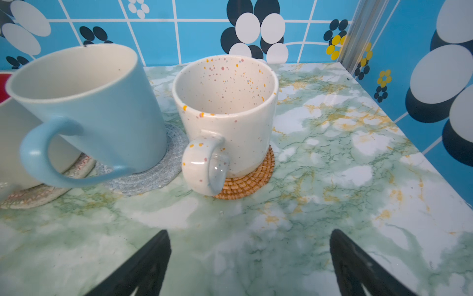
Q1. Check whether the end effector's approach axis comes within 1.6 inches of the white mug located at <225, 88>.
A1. no

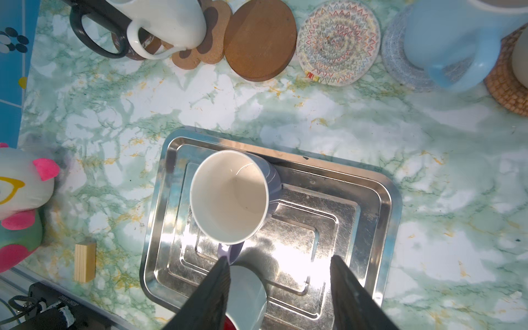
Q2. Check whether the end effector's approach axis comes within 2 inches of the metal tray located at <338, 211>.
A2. no

